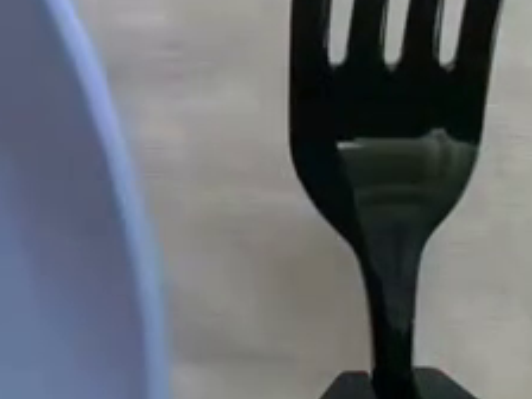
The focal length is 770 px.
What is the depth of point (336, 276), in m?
0.128
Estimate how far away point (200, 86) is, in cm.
12.3
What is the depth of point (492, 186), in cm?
12.3
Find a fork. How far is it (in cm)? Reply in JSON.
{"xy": [383, 112], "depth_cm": 9.8}
